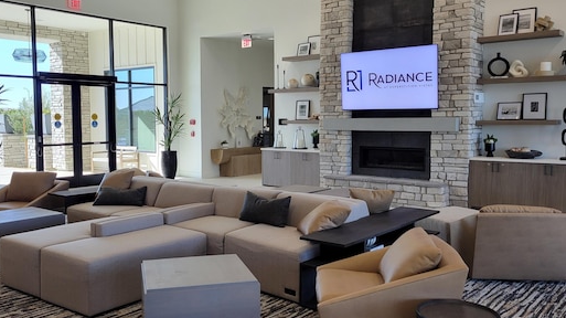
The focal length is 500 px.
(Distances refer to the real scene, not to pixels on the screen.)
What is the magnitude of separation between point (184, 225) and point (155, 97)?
725cm

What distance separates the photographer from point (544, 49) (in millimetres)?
7054

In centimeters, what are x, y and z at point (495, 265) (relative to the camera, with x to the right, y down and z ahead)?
(185, 93, 440)

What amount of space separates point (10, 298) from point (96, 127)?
6.55 m

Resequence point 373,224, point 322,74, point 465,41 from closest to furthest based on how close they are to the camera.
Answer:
point 373,224 < point 465,41 < point 322,74

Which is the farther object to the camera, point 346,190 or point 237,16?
point 237,16

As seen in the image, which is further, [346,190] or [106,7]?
[106,7]

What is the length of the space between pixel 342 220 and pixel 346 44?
16.0 ft

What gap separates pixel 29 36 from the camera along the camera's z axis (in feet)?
29.0

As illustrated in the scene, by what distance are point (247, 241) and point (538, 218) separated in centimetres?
247

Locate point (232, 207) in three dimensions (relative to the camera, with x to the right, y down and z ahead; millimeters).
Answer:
(-519, 489, 5070)

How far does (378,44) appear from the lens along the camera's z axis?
8.09 metres

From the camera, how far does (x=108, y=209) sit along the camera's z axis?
18.3 feet

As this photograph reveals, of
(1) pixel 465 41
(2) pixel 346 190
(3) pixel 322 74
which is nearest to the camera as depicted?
(2) pixel 346 190

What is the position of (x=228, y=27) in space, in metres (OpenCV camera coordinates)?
(-1.18, -2.88, 10.74)

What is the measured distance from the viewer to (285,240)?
4060mm

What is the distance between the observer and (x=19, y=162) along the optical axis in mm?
8754

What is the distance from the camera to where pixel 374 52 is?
25.8ft

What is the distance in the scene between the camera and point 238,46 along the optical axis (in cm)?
1216

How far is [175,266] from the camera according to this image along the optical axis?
10.6ft

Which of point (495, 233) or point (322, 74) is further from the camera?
point (322, 74)

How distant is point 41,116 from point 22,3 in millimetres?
2030

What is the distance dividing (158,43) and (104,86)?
6.06ft
